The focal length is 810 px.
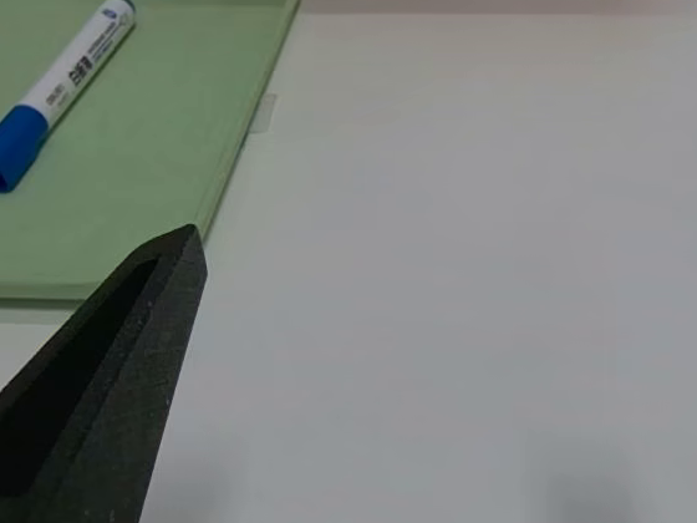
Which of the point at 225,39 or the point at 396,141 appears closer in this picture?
the point at 396,141

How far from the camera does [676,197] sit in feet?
0.954

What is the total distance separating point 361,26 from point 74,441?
1.166 feet

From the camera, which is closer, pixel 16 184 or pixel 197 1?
pixel 16 184

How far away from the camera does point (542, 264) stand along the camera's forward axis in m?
0.270

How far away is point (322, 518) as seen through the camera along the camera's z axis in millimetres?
206

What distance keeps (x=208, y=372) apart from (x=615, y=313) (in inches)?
5.03

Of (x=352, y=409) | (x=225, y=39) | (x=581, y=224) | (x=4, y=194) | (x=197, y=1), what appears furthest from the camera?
(x=197, y=1)

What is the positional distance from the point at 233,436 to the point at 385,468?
44 millimetres

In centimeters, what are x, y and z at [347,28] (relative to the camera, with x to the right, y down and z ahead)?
(0.1, -11.7, 41.0)

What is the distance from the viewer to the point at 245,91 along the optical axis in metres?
0.365

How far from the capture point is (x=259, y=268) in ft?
0.918

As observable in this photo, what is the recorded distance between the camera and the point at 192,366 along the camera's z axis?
0.817ft

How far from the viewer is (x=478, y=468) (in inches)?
8.36

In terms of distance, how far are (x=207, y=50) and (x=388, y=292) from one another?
188 mm

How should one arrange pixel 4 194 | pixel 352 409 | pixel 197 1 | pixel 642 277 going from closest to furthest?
pixel 352 409, pixel 642 277, pixel 4 194, pixel 197 1

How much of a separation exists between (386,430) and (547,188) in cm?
12.5

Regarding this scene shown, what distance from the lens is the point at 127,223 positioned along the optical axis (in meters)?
0.301

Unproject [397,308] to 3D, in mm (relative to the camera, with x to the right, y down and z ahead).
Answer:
(16, 15, 260)

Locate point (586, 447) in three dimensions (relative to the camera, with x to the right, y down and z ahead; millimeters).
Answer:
(65, 51, 214)

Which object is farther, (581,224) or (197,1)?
(197,1)

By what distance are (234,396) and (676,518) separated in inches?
4.98

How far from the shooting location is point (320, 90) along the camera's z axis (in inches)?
14.40
